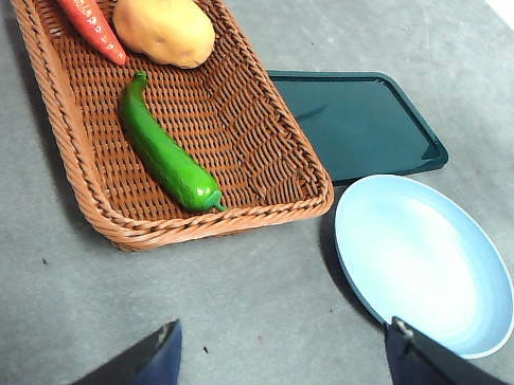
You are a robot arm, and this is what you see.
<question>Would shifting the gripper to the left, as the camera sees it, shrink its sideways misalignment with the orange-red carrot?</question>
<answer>Yes.</answer>
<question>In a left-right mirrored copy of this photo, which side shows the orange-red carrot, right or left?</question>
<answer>Right.</answer>
